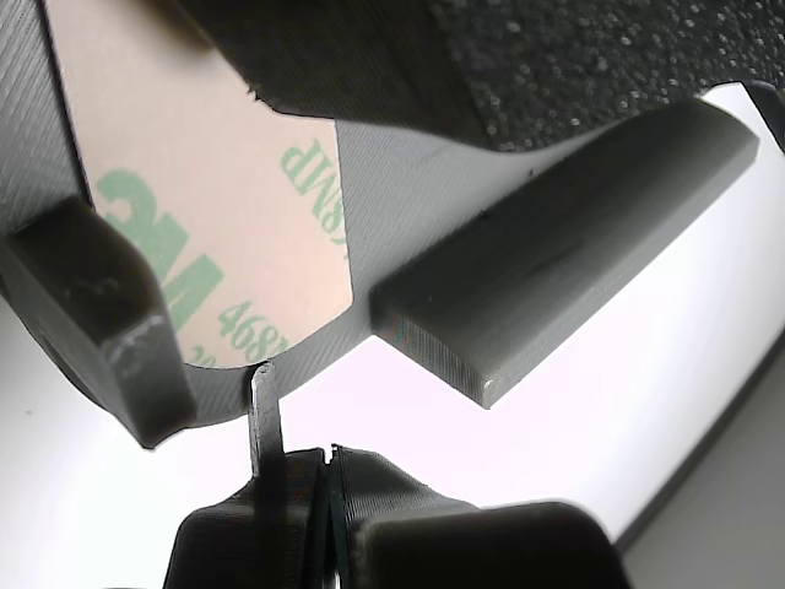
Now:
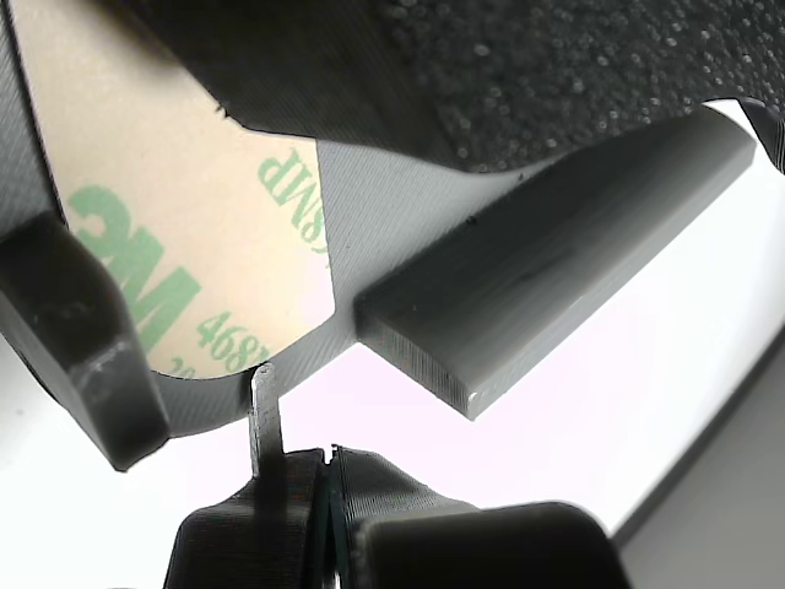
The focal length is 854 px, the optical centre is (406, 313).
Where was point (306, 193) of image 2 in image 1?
[326, 183]
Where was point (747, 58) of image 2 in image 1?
[759, 40]
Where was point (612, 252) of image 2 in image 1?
[622, 245]
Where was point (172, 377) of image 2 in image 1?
[193, 366]
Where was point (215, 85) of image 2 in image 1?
[247, 67]
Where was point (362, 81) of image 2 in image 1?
[397, 58]
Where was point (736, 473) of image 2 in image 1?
[737, 479]
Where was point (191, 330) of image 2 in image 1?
[213, 319]
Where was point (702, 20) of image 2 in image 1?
[718, 2]
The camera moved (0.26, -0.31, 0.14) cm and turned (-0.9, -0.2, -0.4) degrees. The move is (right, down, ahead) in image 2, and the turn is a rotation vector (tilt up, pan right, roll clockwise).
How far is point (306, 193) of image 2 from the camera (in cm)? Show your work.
Same point in image 1: (326, 183)
Lens distortion: small
With the camera's turn undone = (326, 183) rotated by (0.9, 0.2, 0.4) degrees = (330, 169)
Shift in x = 330 - 306 = 24 px
Pixels from centre = 330 - 406 = -76 px
Depth = (focal length * move right - pixels from centre * move ahead) / shift = (854 * 0.26 - (-76) * 0.14) / 24 = (222.04 - (-10.64)) / 24 = 232.68 / 24 = 9.7 cm
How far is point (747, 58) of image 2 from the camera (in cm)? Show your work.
Same point in image 1: (759, 40)
Lens distortion: too large to triangulate
Depth ≈ 5.6 cm
